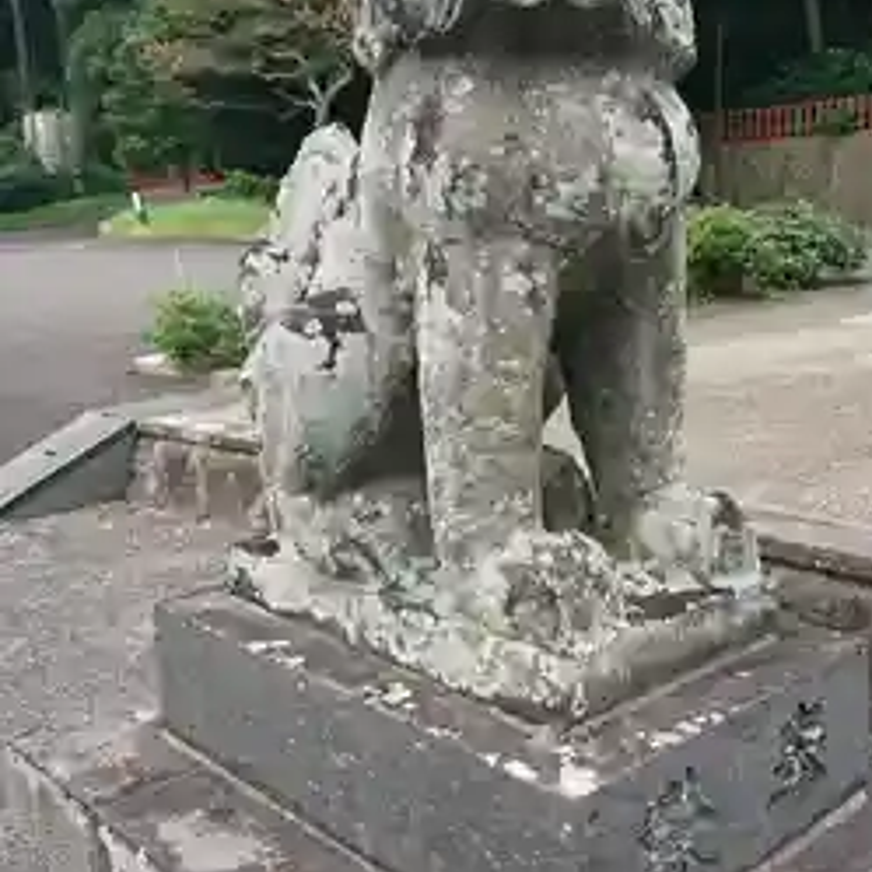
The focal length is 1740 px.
In the real scene, the stone komainu statue seen at (492,274) and the stone base block seen at (523,786) are separated by 0.51m, point to point.
The stone komainu statue seen at (492,274) lies at roughly 1.79m from the camera.
The depth of the stone base block seen at (523,786) is 1.66m.
